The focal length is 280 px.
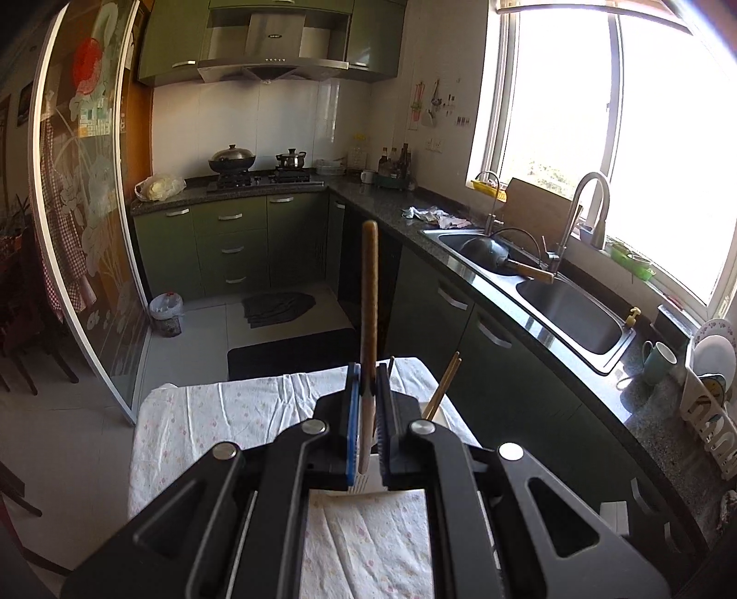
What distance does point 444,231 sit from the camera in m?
1.087

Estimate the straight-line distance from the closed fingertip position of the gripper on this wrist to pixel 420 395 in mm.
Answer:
422

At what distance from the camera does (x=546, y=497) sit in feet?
0.158

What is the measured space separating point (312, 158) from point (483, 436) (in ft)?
7.108

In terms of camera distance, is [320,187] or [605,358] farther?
[320,187]

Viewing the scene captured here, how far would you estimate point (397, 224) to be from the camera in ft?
3.618

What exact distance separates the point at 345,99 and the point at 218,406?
230.0 centimetres

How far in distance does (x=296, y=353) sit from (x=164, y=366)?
31.94 inches

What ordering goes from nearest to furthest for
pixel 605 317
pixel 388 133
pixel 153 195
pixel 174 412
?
pixel 174 412, pixel 605 317, pixel 153 195, pixel 388 133

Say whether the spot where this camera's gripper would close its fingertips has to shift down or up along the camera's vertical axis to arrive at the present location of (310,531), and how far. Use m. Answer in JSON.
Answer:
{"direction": "down", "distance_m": 0.272}

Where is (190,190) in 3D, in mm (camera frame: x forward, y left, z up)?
(1470, 1131, 722)

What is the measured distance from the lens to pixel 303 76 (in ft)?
5.020

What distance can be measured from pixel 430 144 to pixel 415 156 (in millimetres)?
169

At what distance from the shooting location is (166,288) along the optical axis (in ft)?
5.114

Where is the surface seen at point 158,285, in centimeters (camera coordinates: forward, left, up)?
(151.4, 137.6, 11.6)

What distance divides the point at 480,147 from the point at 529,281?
3.000ft

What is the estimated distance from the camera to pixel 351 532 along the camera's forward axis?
0.951 feet

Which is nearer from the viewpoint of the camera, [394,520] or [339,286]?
[394,520]

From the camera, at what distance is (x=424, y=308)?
0.983m

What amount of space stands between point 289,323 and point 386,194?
998mm

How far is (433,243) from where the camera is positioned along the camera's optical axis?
0.965 meters

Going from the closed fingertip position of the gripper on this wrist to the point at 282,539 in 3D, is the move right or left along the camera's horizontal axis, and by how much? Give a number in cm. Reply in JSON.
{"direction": "left", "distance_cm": 1.7}

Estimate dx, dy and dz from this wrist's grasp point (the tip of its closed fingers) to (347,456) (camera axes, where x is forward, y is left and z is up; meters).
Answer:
(-0.058, 0.005, -0.009)

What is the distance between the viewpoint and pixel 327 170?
2.043 meters

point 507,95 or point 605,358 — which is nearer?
point 605,358

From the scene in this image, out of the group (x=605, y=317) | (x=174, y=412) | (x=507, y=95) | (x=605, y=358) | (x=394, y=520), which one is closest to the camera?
(x=394, y=520)

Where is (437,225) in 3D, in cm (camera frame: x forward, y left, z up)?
(113.8, -30.4, 32.6)
